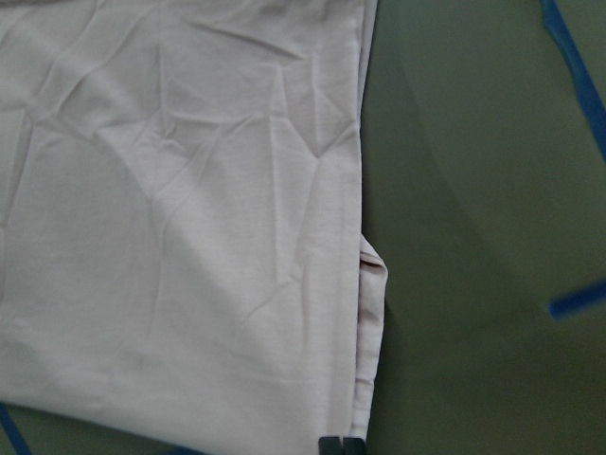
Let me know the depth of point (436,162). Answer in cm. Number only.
23.1
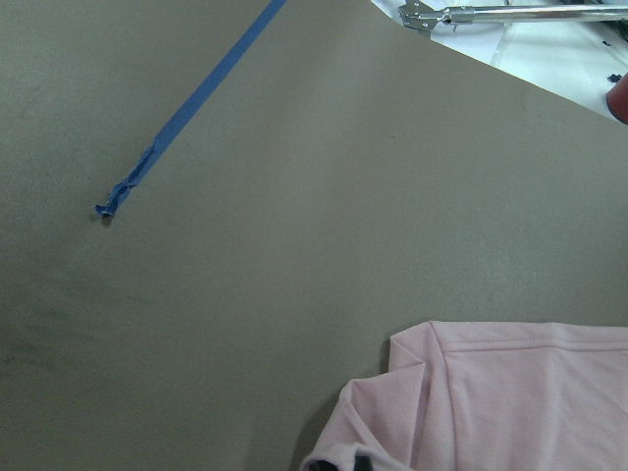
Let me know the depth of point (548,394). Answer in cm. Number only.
23.0
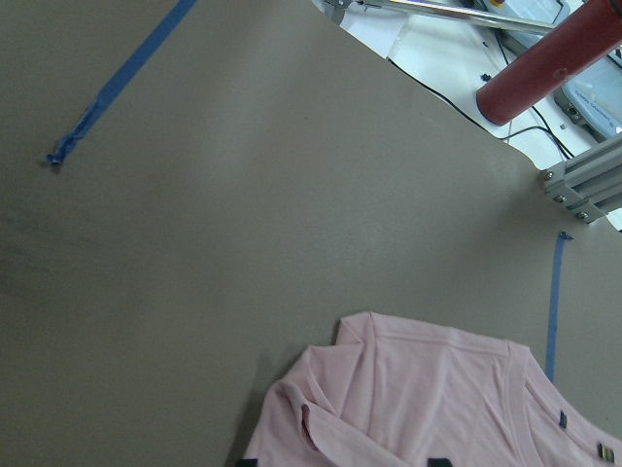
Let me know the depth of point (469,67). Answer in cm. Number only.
66.1
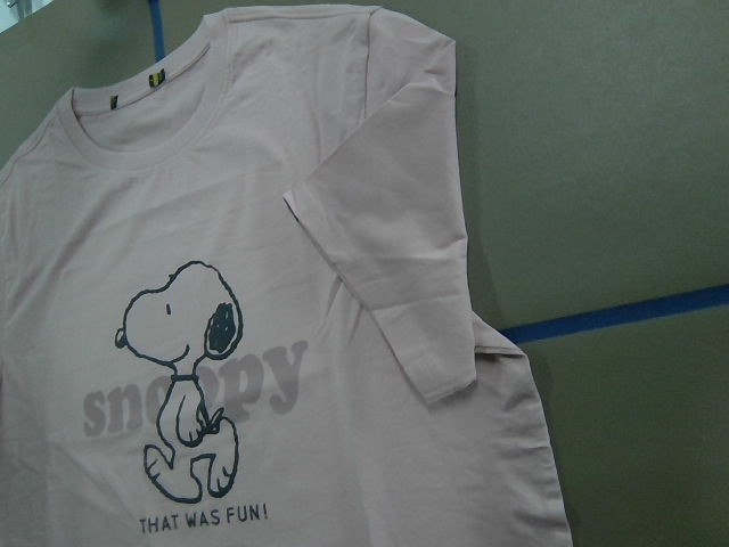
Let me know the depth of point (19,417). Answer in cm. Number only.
45.3
